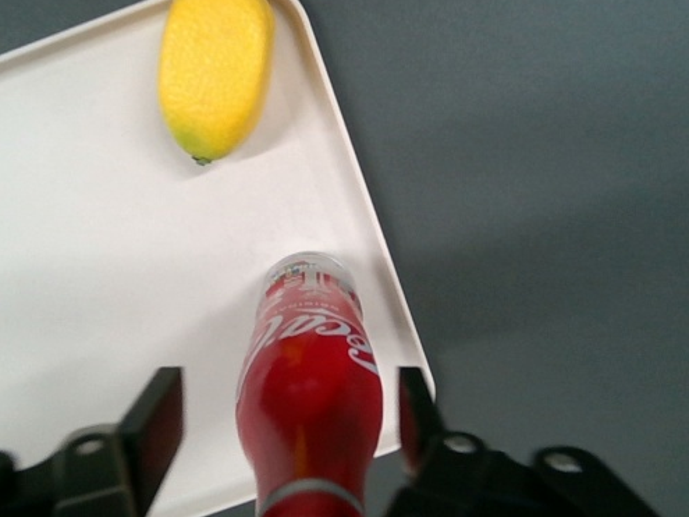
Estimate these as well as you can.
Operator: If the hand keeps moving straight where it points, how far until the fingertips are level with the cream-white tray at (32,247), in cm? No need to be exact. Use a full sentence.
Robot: The gripper's remaining advance to be level with the cream-white tray at (32,247) is 13 centimetres.
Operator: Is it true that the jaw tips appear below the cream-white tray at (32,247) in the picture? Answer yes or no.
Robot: Yes.
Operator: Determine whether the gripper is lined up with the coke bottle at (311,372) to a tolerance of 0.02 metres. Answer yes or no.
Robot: yes
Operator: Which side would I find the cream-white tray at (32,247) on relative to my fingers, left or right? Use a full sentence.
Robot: The side of the gripper that the cream-white tray at (32,247) is on is the left.
